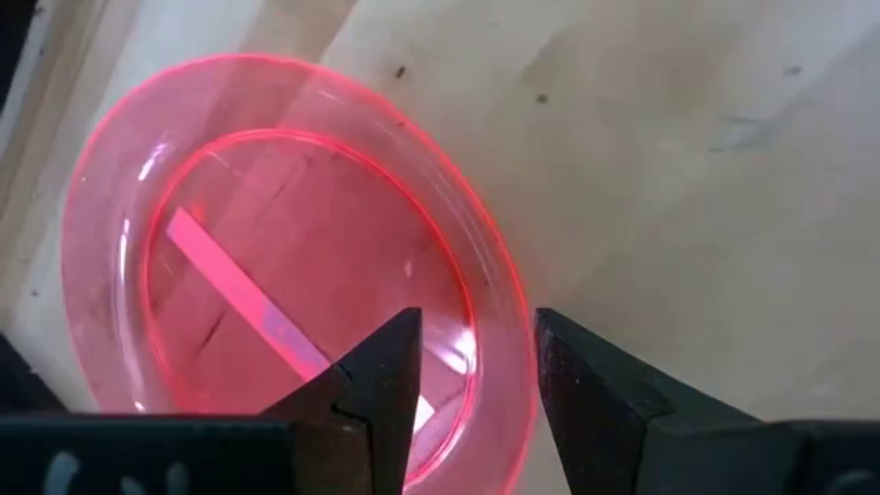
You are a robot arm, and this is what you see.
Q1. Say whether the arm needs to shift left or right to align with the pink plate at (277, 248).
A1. left

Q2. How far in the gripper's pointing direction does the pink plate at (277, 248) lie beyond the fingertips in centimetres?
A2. 3.0

